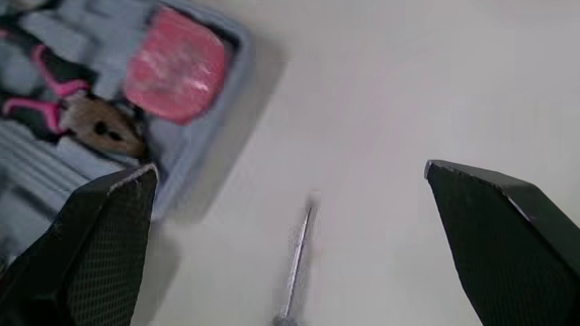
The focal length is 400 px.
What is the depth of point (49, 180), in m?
0.237
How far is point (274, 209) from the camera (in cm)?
21.5
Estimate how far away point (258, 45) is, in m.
0.230
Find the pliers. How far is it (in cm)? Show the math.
Pixel: (81, 114)
Endpoints: (32, 133), (78, 64)
Apparent size = sqrt((78 - 32)^2 + (133 - 64)^2) = 83 px
Actual size ≈ 5.2 cm
Depth = focal length * actual size / apparent size = 400 * 5.2 / 83 = 25.1 cm
